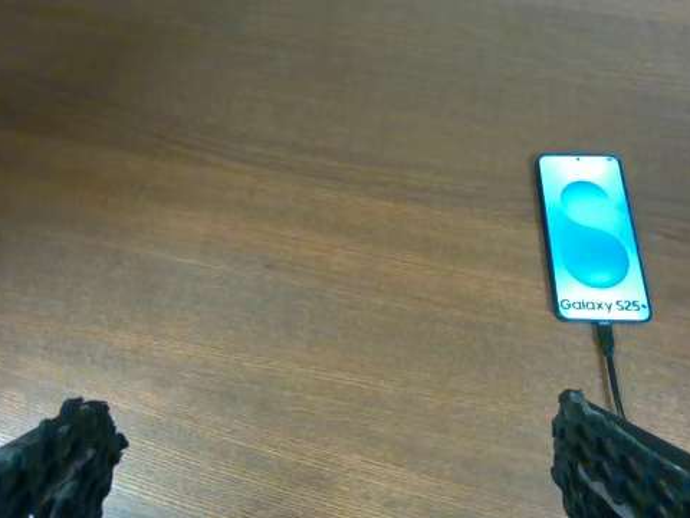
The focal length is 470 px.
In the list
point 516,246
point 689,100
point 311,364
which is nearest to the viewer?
point 311,364

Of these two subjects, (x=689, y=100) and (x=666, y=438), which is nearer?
(x=666, y=438)

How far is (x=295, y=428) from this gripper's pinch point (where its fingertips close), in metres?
0.279

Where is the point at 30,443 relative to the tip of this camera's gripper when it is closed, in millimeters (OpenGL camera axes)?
(-46, 6, 25)

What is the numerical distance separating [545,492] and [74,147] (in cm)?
51.0

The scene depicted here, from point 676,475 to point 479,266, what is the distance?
34.2 centimetres

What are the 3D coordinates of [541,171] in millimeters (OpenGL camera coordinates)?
(180, 80, -430)

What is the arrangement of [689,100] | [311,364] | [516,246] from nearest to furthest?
[311,364] < [516,246] < [689,100]

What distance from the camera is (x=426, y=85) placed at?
0.475m

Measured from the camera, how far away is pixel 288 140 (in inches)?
17.80

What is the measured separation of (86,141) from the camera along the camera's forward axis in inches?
17.92

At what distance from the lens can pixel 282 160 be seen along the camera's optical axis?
44.4 centimetres

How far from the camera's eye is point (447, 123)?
45.8 centimetres

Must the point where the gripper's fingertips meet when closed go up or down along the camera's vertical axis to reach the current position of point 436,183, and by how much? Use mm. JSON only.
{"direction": "up", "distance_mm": 103}

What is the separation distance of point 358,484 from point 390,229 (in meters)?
0.207

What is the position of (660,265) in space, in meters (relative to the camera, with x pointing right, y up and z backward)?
(0.270, -0.006, -0.399)

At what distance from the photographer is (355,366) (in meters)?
0.372

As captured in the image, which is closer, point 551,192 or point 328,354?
point 328,354

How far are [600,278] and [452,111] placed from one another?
0.207m

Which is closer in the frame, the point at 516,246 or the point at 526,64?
the point at 516,246

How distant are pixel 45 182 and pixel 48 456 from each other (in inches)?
17.68

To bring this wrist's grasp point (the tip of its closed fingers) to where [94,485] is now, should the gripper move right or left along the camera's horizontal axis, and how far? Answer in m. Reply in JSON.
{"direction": "left", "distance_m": 0.046}

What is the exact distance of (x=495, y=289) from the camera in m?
0.393

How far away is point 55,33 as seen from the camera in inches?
20.05

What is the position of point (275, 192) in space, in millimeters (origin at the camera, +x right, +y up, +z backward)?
(-64, 62, -431)

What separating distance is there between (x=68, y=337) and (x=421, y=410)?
0.295 meters

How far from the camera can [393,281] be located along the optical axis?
39.8 centimetres
